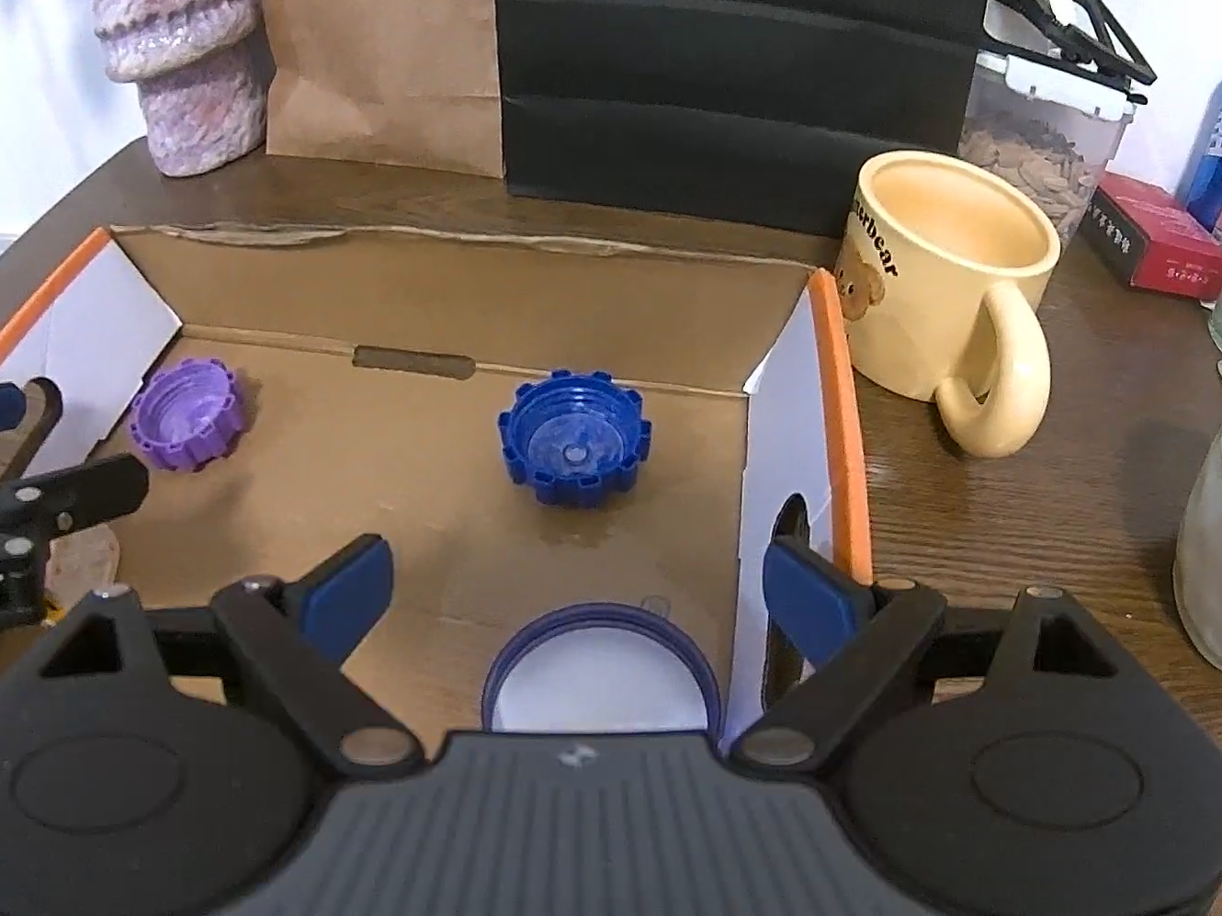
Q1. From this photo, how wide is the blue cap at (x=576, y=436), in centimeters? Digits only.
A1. 5.3

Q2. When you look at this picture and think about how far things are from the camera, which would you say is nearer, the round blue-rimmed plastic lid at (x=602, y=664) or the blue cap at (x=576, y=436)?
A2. round blue-rimmed plastic lid

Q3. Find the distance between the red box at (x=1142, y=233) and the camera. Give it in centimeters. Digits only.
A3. 31.5

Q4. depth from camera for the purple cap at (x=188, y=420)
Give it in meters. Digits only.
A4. 0.256

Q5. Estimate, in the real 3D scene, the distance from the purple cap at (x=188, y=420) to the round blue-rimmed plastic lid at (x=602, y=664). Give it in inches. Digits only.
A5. 7.7

